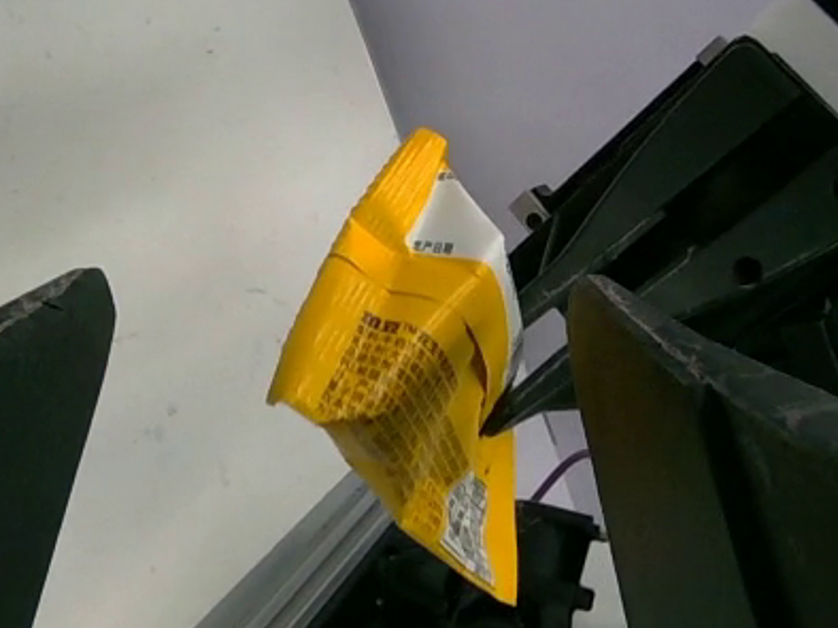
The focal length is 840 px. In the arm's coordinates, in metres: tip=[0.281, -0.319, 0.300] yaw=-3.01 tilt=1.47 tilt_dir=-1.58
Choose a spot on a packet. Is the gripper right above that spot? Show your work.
Packet: pixel (396, 354)
Going straight down, the gripper lands at: (324, 294)
Error right in the picture ≈ 0.012 m
Error up in the picture ≈ -0.010 m
Picture right, in the arm's axes = (cos(yaw), sin(yaw)) = (cos(-3.01), sin(-3.01)) = (-0.991, -0.131)
Picture up, in the arm's axes = (-sin(yaw), cos(yaw)) = (0.131, -0.991)
Move = error right * picture right + error up * picture up = 0.012 * (-0.991, -0.131) + (-0.010) * (0.131, -0.991) = (-0.013, 0.008) m
Target = tip + move = (0.281, -0.319) + (-0.013, 0.008) = (0.268, -0.311) m
Distance to move = sqrt((-0.013)^2 + 0.008^2) = 0.015 m
Lined up (within 0.02 m)? 0.015 < 0.02, so yes
